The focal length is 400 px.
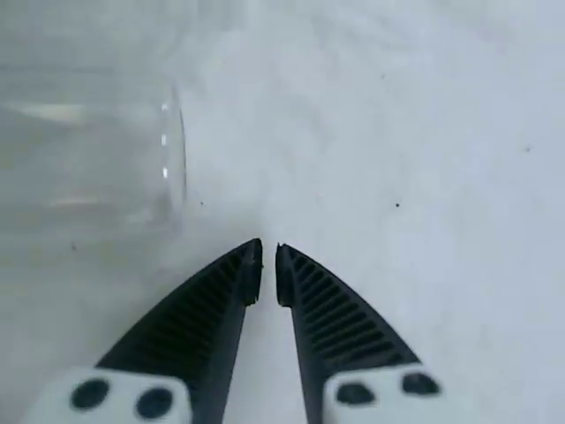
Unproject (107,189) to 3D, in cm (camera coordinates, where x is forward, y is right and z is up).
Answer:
(12.5, -5.8, 0.7)

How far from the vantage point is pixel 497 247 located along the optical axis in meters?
0.144

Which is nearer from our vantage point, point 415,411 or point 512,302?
point 415,411

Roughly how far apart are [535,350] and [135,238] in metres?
0.148

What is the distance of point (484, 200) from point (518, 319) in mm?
46

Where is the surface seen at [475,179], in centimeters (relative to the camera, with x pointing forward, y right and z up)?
(14.3, 6.6, 1.2)

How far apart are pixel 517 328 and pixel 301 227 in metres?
0.088

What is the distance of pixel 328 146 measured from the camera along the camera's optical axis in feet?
0.444

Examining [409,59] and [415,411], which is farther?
[409,59]

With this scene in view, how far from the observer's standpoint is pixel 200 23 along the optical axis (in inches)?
5.04

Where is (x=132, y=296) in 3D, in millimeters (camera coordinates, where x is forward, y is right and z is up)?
(126, -50, -27)

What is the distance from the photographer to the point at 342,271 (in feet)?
0.449

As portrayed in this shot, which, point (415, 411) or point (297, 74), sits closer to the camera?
point (415, 411)

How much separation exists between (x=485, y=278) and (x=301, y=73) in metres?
0.097

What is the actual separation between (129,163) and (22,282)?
4.9cm

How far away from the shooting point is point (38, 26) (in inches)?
4.77

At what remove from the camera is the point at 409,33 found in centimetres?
13.9

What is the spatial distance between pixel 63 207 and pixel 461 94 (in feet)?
0.452

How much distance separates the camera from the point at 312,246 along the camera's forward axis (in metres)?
0.136

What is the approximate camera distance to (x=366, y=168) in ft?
0.449

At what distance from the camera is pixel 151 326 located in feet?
0.310
